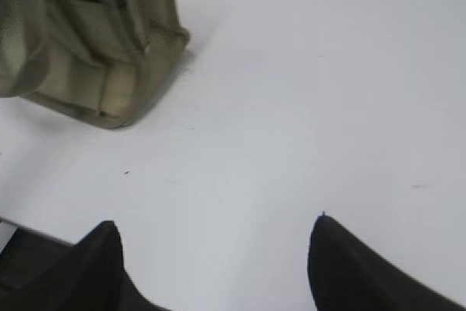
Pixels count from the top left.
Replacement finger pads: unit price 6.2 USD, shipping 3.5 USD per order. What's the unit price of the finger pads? The finger pads cost 6.2 USD each.
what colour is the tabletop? White or very pale grey
Is the bag near (89, 62) positioned to the left or right of the gripper in this frame? Left
How far ahead of your fingertips is the bag near (89, 62), counting only the way the gripper faces? 30.7 cm
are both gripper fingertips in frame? Yes, both are visible
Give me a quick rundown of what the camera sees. A mostly bare, pale work surface fills the view, with an olive-brown, creased item partly cut off at the top left. Two dark, blurry gripper fingers poke in from the bottom edge.
